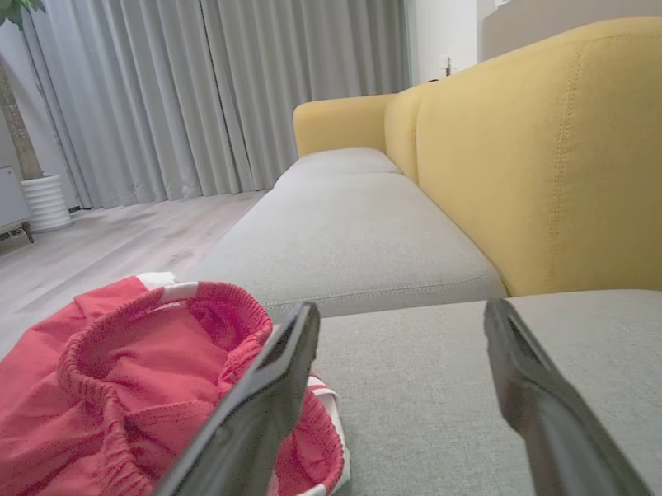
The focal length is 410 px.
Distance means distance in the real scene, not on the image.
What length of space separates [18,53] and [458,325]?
422.4 cm

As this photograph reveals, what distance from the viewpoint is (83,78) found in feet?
11.881

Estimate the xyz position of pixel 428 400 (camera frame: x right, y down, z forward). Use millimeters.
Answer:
(70, 112, 283)

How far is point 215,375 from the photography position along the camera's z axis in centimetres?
21.2

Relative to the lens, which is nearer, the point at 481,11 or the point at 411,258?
the point at 411,258

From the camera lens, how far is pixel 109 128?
3725 mm

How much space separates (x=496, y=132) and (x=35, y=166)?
3.466 metres

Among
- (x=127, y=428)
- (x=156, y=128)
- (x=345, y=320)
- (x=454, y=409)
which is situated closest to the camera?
(x=127, y=428)

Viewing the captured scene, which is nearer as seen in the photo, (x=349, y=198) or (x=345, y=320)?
(x=345, y=320)

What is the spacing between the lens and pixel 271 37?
3.477 meters

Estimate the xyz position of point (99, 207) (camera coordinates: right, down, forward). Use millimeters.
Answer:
(-1994, -343, 3905)

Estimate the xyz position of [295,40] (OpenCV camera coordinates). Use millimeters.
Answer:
(-269, -1657, 3475)

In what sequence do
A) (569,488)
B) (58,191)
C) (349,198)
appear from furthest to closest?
(58,191) → (349,198) → (569,488)

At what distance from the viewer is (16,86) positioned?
11.215ft

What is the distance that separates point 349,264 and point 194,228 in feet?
7.301

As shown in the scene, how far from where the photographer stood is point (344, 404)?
293 mm

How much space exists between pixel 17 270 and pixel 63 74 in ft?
6.730

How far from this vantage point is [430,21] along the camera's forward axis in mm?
2464

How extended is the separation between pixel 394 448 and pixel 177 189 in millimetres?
3902

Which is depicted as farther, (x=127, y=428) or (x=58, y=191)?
(x=58, y=191)

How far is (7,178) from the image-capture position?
2718 mm

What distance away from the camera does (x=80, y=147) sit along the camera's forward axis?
3.774 m

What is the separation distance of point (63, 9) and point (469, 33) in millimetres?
3254
